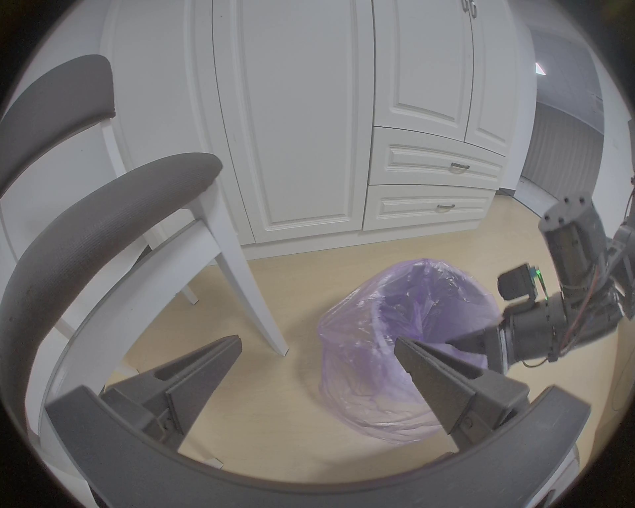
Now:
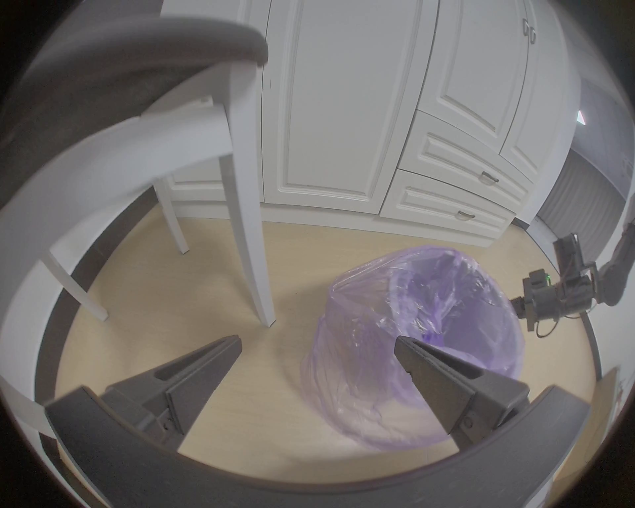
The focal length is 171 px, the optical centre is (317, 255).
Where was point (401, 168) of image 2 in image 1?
[372, 183]
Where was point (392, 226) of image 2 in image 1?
[377, 236]
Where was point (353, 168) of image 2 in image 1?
[327, 195]
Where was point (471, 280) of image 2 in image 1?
[444, 282]
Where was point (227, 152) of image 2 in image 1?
[217, 254]
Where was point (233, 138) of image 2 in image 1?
[219, 242]
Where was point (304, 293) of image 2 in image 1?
[308, 319]
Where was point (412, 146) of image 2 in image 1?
[377, 161]
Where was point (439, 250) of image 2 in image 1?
[408, 266]
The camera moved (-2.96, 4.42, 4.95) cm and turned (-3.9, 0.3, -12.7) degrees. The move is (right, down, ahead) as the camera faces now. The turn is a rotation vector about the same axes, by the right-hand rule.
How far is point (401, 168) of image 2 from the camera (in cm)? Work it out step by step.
Same point in image 1: (372, 183)
Lens distortion: too large to triangulate
Depth by eye ≈ 46.0 cm
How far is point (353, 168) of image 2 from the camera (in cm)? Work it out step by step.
Same point in image 1: (327, 195)
Lens distortion: too large to triangulate
Depth by eye ≈ 47.1 cm
